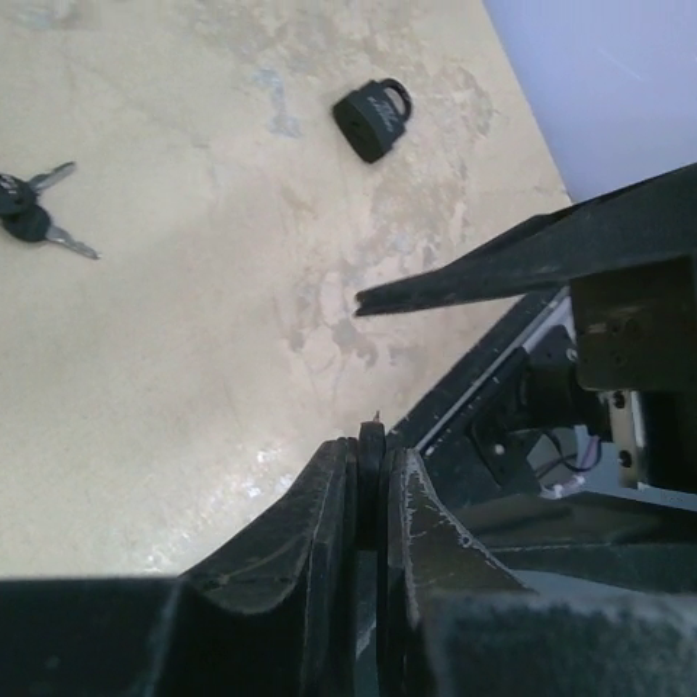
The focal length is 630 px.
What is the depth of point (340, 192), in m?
0.511
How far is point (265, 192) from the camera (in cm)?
46.0
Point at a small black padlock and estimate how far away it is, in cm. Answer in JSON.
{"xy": [375, 118], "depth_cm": 51.0}
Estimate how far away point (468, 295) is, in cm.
16.0
